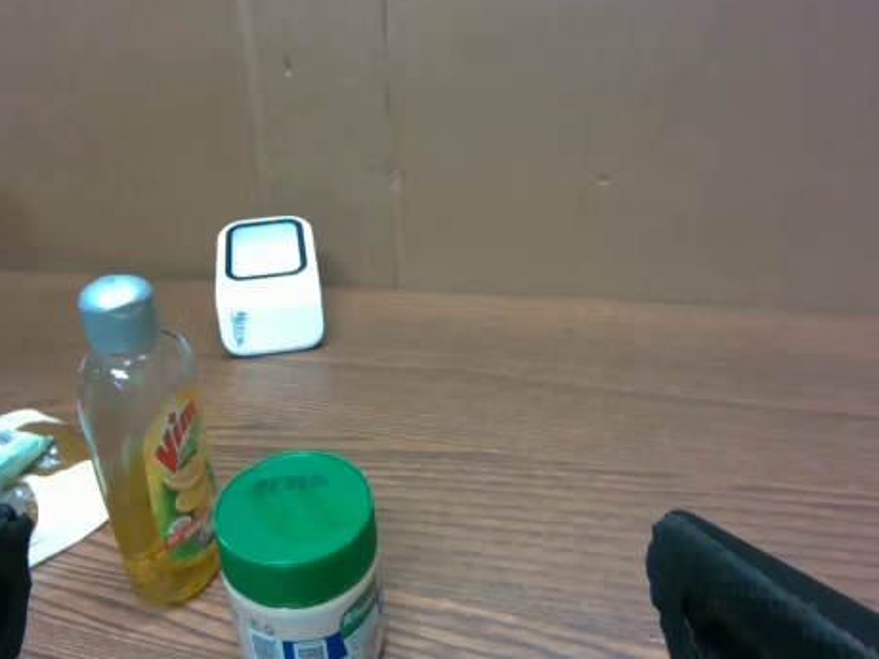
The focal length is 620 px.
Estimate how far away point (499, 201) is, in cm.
58.8
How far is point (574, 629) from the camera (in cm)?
28.2
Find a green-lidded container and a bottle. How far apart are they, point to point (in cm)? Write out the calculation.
Green-lidded container: at (297, 505), depth ≈ 25.2 cm
Bottle: at (140, 407), depth ≈ 27.2 cm
Offset in the image plane ≈ 8.0 cm
Depth offset = 27.2 − 25.2 = 2.0 cm
Distance = √(offset in the image plane² + depth offset²) = √(8.0² + 2.0²) = 8.2 cm
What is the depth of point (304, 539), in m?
0.235
